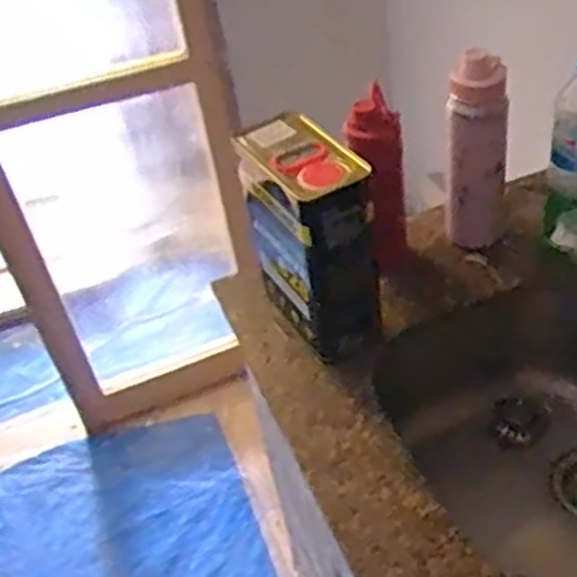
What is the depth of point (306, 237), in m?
0.86
